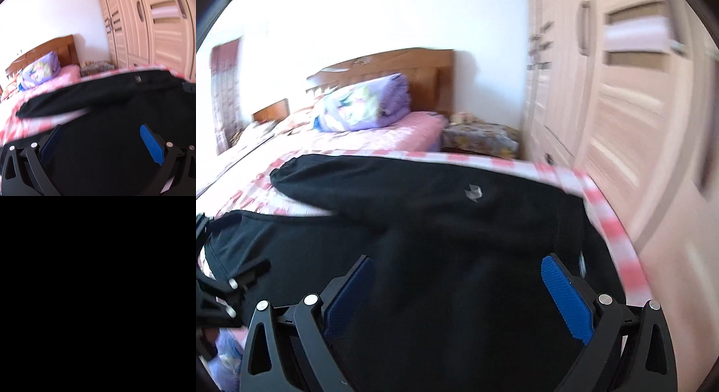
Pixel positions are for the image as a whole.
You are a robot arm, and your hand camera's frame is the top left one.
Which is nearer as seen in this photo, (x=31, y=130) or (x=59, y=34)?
(x=31, y=130)

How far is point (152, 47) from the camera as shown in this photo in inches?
21.36

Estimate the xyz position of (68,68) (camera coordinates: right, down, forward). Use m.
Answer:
(-0.472, -0.462, 1.374)

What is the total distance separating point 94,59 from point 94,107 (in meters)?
1.685

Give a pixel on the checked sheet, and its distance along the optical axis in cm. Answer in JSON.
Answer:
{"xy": [27, 125], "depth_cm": 29.4}

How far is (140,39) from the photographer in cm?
64.1

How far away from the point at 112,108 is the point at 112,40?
1468mm

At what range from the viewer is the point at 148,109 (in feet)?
0.711

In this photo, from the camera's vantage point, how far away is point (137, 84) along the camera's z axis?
1.068 feet

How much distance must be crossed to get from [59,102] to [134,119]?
28.6 cm

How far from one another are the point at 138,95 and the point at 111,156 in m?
0.189

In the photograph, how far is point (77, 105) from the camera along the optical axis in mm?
301

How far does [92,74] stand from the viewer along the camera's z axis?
1497 millimetres

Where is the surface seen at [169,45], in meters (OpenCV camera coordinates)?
(0.428, -0.325, 0.373)

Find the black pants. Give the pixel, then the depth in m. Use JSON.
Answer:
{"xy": [117, 120], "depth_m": 0.221}

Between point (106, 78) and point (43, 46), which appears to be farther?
point (43, 46)

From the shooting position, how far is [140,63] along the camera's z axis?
798 millimetres

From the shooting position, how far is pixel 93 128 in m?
0.217
